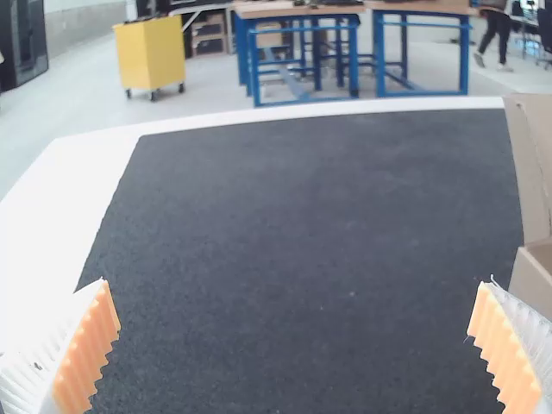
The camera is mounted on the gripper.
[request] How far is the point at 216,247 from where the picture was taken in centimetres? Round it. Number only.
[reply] 54
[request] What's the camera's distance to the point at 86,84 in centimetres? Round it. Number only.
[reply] 583
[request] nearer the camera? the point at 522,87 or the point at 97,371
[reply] point at 97,371
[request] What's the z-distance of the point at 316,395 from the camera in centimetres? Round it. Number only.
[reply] 34
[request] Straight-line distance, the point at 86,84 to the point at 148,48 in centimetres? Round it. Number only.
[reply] 210
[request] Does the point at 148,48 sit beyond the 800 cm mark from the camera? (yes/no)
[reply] No
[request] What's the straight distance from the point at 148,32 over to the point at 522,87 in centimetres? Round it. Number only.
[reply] 398
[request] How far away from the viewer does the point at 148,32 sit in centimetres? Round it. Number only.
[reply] 425
